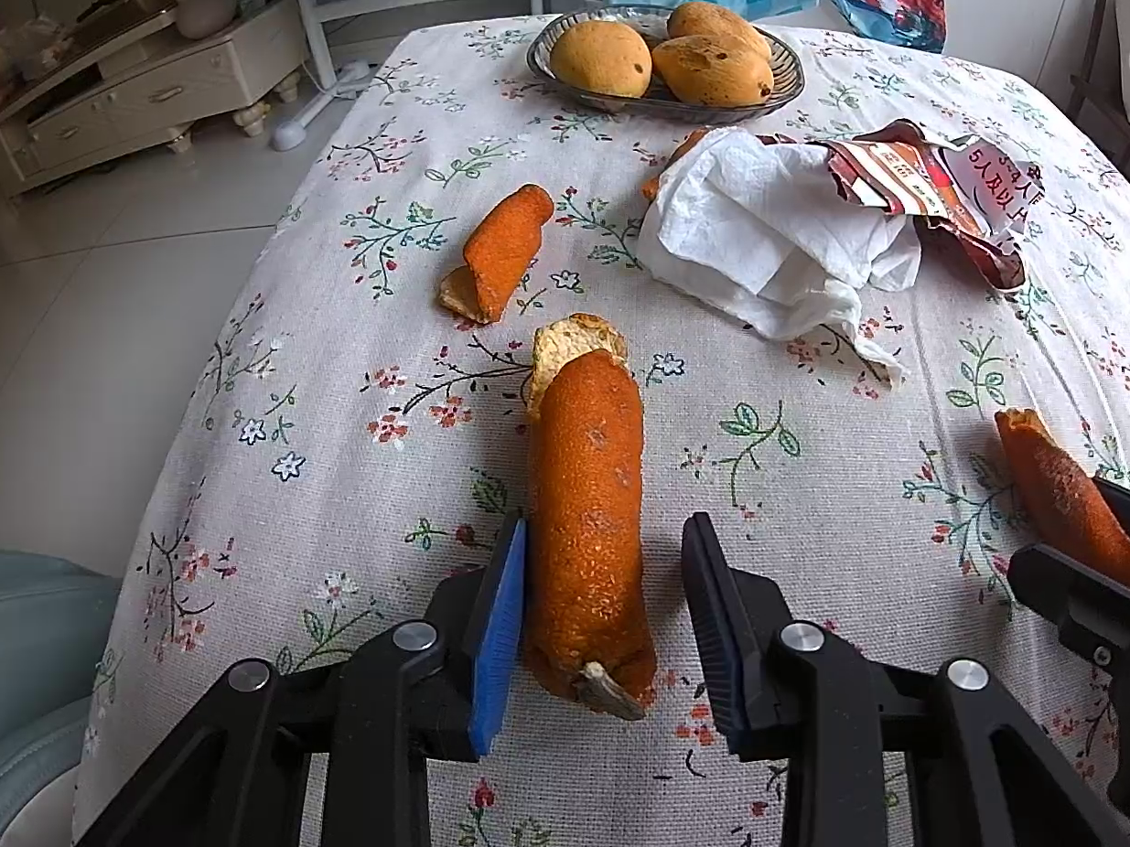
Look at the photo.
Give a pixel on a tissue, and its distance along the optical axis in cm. [780, 233], 15.7 centimeters
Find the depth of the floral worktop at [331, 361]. 15.9 centimeters
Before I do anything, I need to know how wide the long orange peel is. 2.4 centimeters
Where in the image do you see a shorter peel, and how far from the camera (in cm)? [500, 251], 16.6 centimeters
